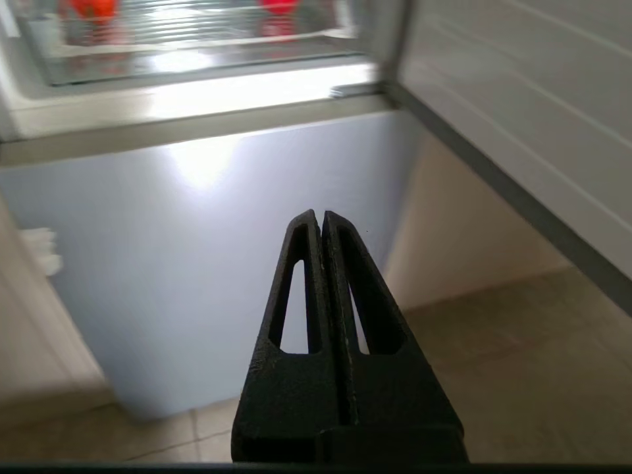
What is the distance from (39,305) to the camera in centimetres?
74.6

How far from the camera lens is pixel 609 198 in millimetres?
388

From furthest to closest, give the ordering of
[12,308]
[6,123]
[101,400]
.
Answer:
[101,400] > [12,308] > [6,123]

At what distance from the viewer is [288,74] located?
2.048 feet

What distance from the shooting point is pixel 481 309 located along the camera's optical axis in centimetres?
135.3

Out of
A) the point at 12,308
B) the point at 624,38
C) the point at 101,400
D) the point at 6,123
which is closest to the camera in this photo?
the point at 624,38

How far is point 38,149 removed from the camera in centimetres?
51.8

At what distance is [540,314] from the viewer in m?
1.351

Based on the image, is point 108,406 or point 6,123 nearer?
point 6,123

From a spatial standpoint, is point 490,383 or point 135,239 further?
point 490,383

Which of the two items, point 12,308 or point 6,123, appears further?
point 12,308

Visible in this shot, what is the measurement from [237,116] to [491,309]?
1.065 meters

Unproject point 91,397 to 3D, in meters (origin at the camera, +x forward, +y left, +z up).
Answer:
(1.008, 0.553, -0.397)

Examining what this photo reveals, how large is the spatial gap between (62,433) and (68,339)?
1.174 ft

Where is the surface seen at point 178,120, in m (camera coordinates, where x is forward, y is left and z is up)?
(0.590, 0.195, 0.165)

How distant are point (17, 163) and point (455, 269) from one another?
3.465 ft

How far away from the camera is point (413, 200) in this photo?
37.27 inches

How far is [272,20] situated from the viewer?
617 millimetres

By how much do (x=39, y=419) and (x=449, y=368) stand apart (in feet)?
3.521

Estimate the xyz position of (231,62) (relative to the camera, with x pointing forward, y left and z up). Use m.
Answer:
(0.604, 0.122, 0.249)

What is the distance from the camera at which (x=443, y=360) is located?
122.3 cm

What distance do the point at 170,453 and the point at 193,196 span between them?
2.341 ft

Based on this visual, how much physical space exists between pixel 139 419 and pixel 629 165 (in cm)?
105.1
